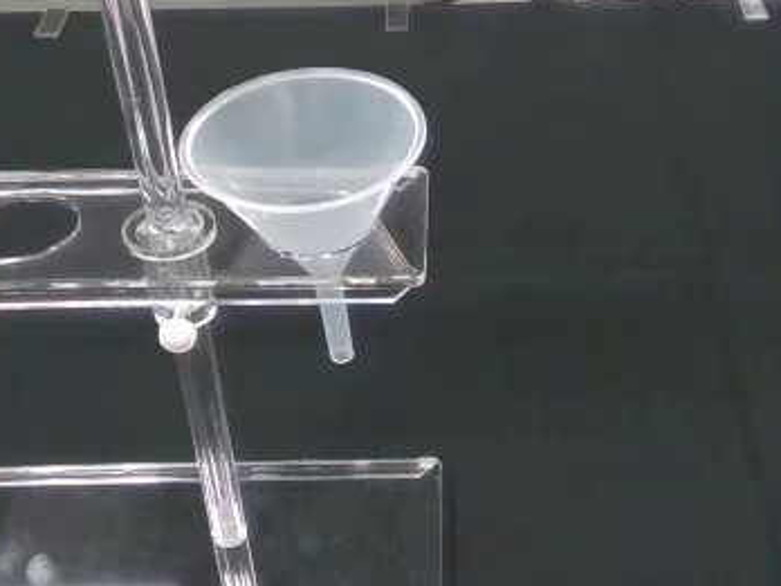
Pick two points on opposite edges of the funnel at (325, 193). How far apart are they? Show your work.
Actual size ≈ 7.3 cm
Endpoints: (265, 241), (423, 115)
Apparent size = √((423 − 265)² + (241 − 115)²) = 202 px
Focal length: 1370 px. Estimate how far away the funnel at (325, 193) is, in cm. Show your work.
Depth = focal length × actual size ÷ apparent size = 1370 × 7.3 ÷ 202 = 49.5 cm
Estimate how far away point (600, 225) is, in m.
0.836
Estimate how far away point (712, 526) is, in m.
0.651
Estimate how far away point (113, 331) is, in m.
0.760
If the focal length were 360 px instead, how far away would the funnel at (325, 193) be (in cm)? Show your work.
Depth = focal length × actual size ÷ apparent size = 360 × 7.3 ÷ 202 = 13.0 cm
